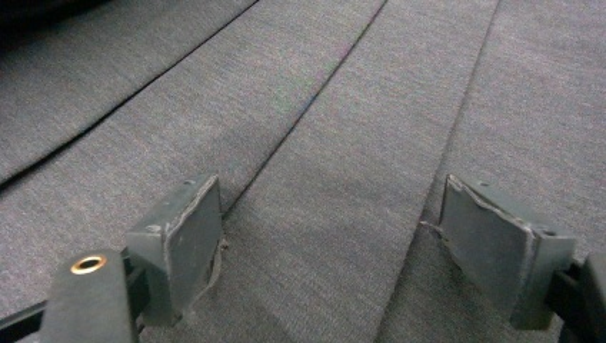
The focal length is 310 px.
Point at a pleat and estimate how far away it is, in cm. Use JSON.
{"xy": [322, 143], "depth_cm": 11.4}
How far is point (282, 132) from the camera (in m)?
0.116
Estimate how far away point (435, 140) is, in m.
0.113
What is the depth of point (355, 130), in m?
0.116
